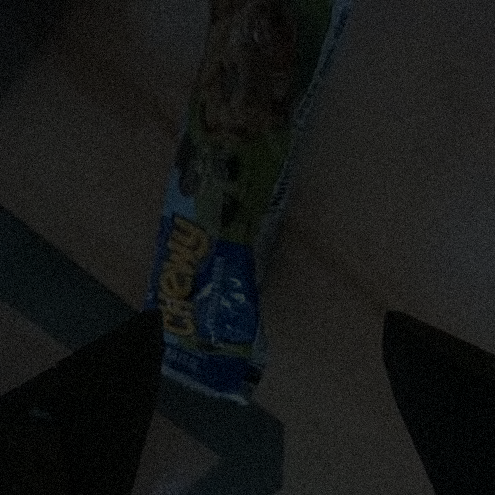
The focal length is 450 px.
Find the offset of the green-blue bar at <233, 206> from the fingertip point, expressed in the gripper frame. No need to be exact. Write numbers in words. Left: one centimetre / up: three centimetres / forward: zero centimetres
